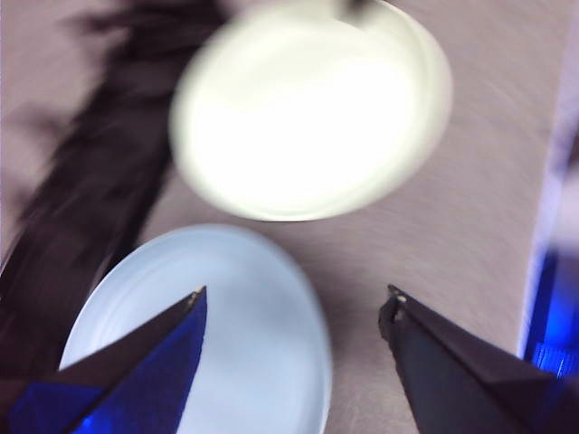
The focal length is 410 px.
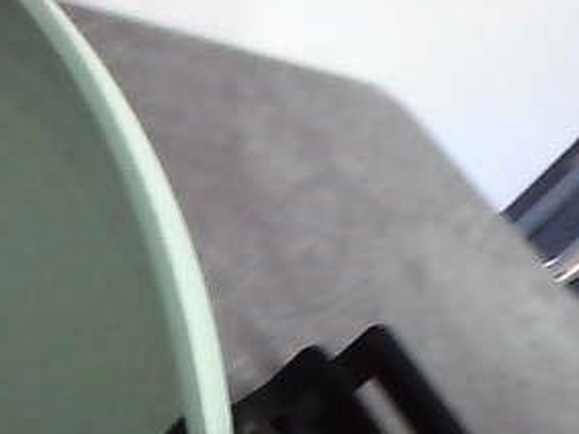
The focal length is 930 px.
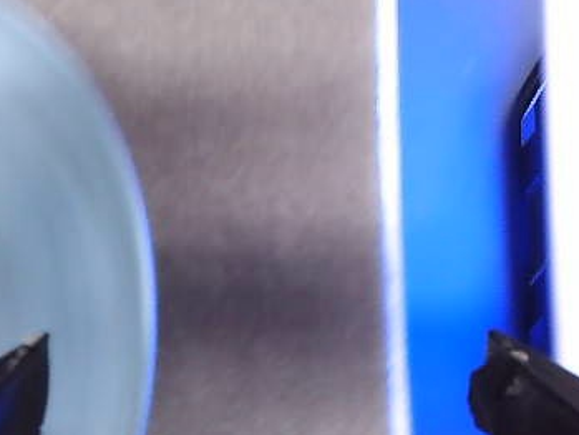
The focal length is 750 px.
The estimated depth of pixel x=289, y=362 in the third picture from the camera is 10 in.
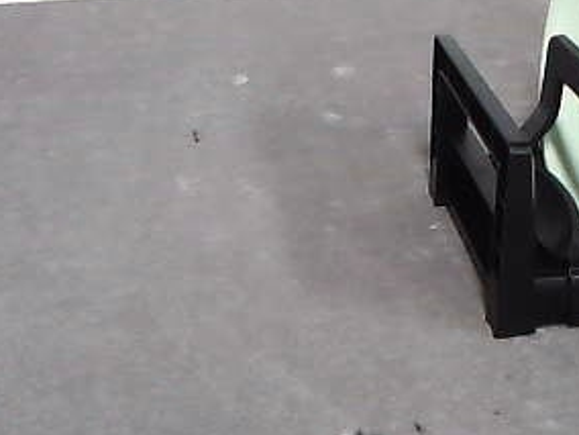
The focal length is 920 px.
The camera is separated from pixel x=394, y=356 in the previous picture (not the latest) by 9 in.
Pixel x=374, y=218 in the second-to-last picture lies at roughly 10 in from the camera.
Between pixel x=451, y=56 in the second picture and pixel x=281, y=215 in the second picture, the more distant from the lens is pixel x=451, y=56 in the second picture.
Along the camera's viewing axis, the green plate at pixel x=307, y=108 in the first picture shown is 13 in out.
